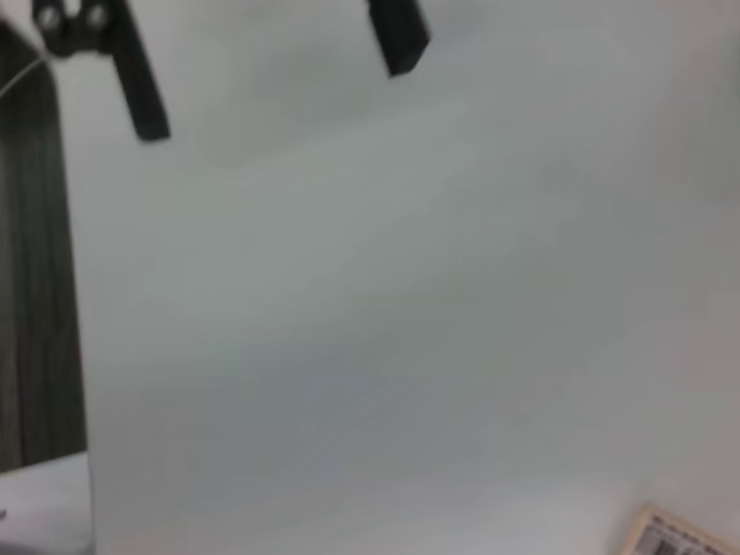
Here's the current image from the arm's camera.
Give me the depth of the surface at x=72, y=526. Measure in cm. I'd estimate 77.4 centimetres.
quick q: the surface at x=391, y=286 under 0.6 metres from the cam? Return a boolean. True
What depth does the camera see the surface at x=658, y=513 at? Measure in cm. Roughly 26.8 centimetres.
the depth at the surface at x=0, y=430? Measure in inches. Roughly 51.4 inches from the viewpoint.
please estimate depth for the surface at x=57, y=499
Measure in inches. Around 31.2 inches.
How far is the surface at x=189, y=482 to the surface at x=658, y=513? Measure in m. Best guess: 0.140 metres.
